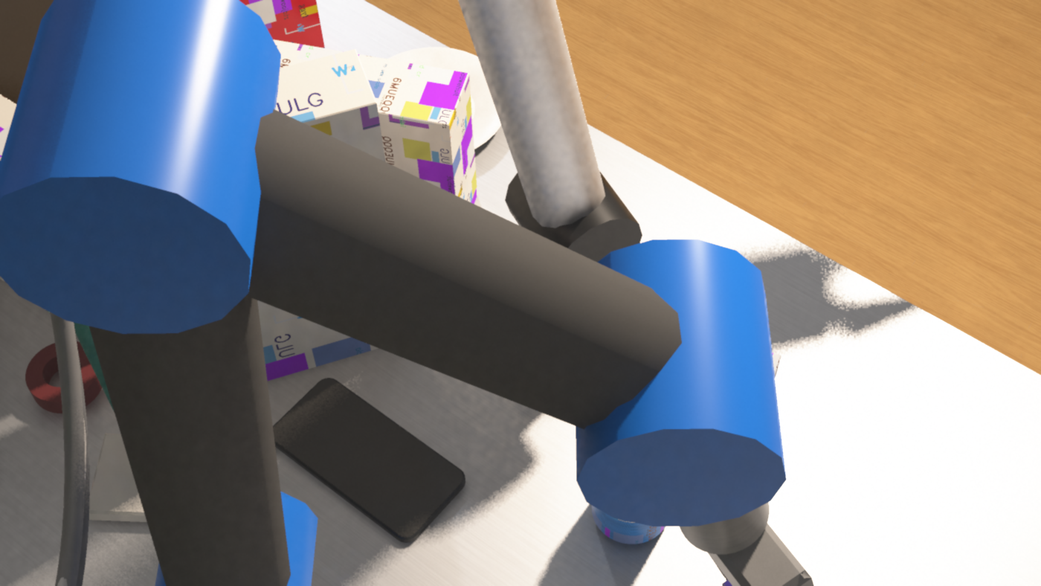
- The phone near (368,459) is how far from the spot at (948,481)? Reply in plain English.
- approx 18.1 in
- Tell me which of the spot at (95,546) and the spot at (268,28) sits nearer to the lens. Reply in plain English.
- The spot at (95,546).
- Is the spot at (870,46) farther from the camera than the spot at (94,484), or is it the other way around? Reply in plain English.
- I think the spot at (870,46).
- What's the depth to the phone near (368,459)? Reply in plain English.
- Depth: 44.6 in.
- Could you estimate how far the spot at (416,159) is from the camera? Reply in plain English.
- Estimated at 46.6 in.
